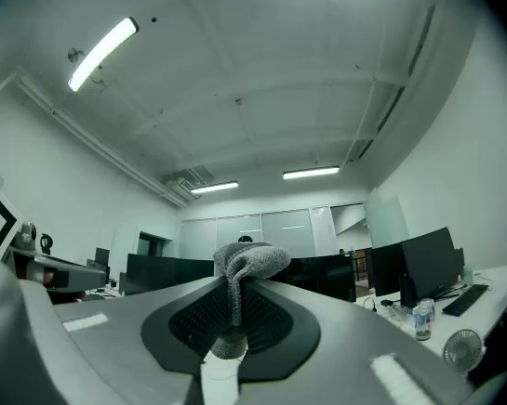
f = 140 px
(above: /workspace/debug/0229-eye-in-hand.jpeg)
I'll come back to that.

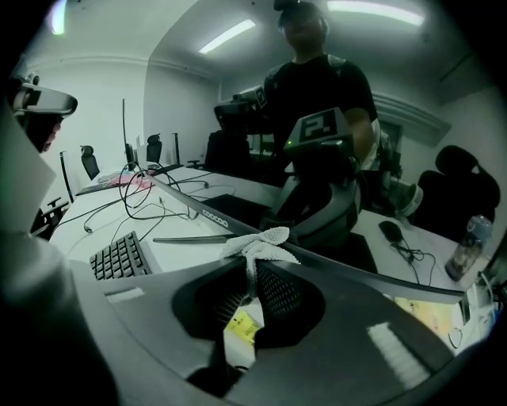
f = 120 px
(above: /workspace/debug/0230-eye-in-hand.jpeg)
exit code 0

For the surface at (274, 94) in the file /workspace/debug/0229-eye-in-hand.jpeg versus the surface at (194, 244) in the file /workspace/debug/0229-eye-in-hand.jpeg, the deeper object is the surface at (194, 244) in the file /workspace/debug/0229-eye-in-hand.jpeg.
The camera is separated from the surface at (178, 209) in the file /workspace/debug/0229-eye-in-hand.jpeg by 13.3 ft.
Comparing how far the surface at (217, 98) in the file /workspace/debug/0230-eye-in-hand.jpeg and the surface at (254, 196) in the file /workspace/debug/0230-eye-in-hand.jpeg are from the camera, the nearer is the surface at (254, 196) in the file /workspace/debug/0230-eye-in-hand.jpeg.
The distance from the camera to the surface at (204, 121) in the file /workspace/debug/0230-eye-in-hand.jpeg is 9.7 ft.
